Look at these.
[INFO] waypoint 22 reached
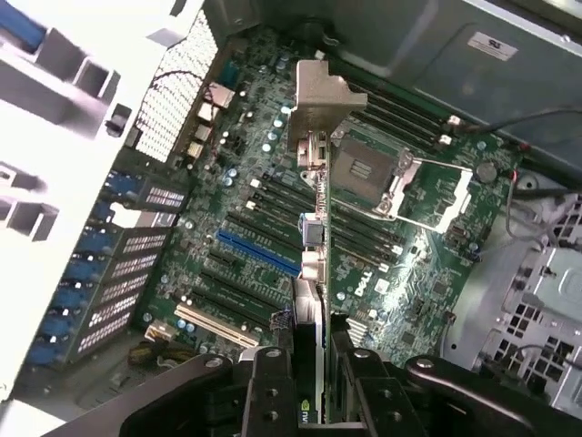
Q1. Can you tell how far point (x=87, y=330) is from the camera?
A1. 26 centimetres

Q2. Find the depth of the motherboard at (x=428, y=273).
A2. 35 centimetres

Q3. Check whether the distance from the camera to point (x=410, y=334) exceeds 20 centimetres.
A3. Yes

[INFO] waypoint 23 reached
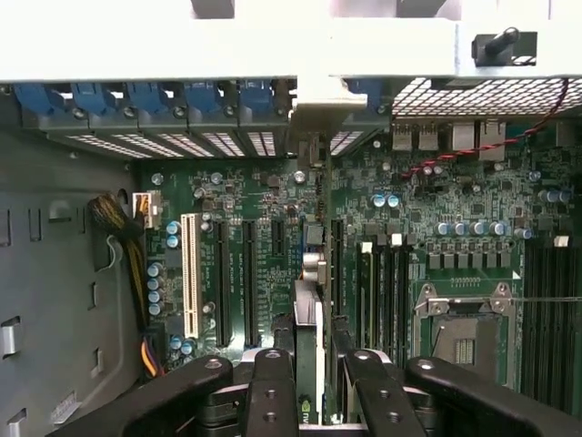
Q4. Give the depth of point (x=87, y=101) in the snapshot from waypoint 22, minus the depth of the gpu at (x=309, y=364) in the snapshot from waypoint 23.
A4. 23 centimetres

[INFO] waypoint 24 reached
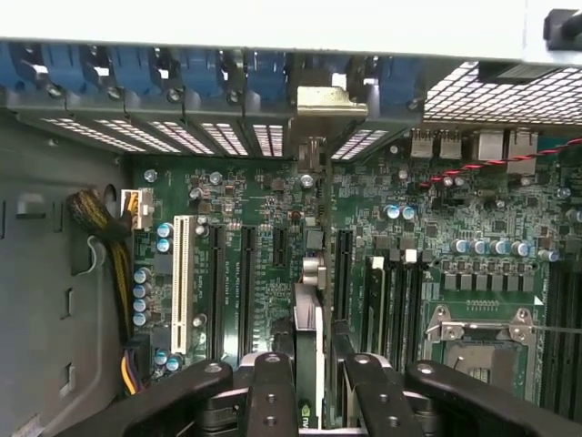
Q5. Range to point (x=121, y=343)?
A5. 23 centimetres

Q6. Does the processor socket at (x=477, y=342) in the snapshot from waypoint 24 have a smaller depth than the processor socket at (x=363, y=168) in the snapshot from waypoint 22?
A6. Yes

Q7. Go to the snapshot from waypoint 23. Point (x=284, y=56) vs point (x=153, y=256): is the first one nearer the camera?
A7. Yes

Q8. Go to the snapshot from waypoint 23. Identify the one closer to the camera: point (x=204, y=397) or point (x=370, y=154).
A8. Point (x=204, y=397)

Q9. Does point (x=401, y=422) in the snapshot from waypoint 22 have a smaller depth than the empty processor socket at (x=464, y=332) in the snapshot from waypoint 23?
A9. Yes

